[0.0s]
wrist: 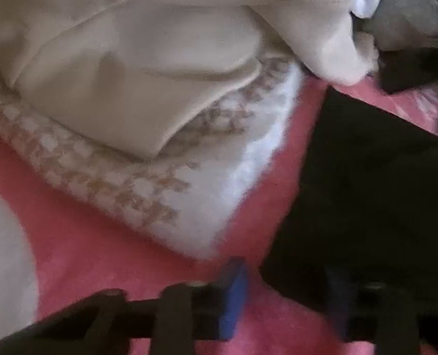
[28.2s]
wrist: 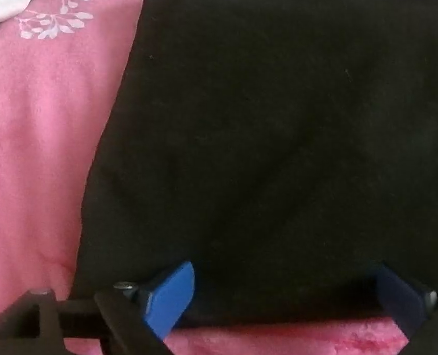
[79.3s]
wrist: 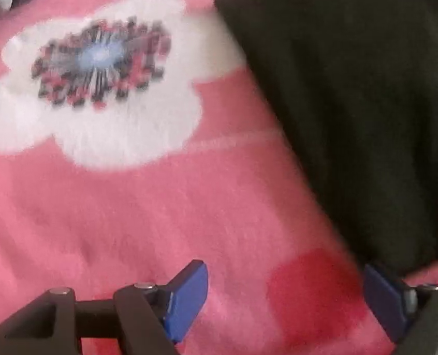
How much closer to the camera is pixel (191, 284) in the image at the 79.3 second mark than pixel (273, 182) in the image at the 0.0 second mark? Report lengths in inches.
2.8
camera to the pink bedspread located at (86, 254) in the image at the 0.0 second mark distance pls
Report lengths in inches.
6.1
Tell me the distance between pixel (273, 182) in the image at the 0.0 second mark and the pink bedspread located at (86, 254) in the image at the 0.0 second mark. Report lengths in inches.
4.0
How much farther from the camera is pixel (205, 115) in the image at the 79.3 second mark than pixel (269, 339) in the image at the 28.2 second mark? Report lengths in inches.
4.3
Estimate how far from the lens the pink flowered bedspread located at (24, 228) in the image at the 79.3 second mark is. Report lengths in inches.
8.1
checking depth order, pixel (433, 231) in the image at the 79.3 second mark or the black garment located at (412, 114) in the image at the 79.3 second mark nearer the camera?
pixel (433, 231) in the image at the 79.3 second mark
